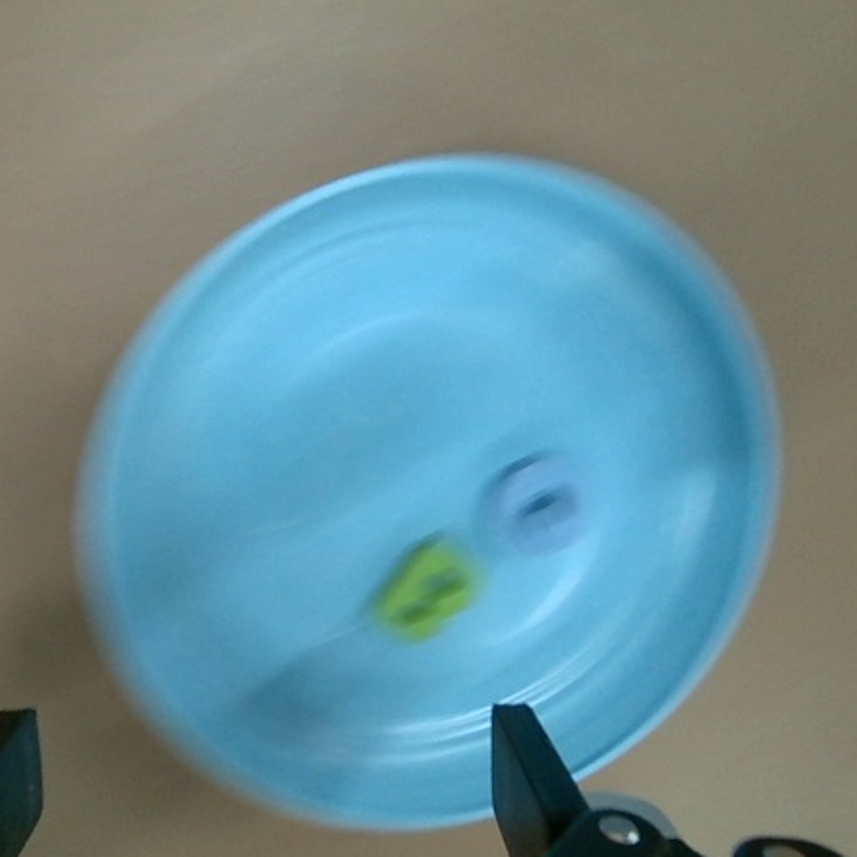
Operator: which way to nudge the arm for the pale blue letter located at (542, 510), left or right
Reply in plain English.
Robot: Measured against the claw, the pale blue letter located at (542, 510) lies right.
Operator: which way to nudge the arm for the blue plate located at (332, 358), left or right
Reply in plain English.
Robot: Measured against the claw, the blue plate located at (332, 358) lies right.
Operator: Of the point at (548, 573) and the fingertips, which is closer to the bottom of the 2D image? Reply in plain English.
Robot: The fingertips are nearer the bottom of the 2D image than the point at (548, 573).
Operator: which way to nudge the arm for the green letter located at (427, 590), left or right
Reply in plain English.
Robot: Measured against the claw, the green letter located at (427, 590) lies right.
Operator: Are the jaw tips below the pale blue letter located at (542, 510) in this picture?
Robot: Yes.
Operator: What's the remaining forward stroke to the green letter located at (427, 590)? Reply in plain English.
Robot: Moving straight along its axis, the tool tip reaches the level of the green letter located at (427, 590) after 7.4 centimetres.
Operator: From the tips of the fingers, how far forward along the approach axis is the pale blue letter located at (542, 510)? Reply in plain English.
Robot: Counting only the direction the gripper points, the pale blue letter located at (542, 510) is ahead of the jaw tips by 8.1 centimetres.
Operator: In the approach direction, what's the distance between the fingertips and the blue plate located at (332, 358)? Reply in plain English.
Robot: The along-axis distance from the fingertips to the blue plate located at (332, 358) works out to 6.8 centimetres.
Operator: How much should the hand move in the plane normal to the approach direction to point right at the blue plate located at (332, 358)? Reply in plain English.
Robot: Aligning the claw with the blue plate located at (332, 358) in the tool frame takes 1.6 centimetres right and 7.7 centimetres up.
